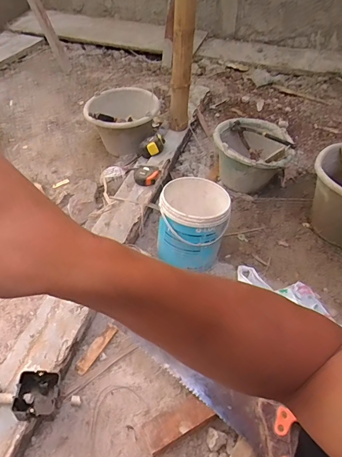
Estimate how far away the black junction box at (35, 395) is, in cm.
62.7
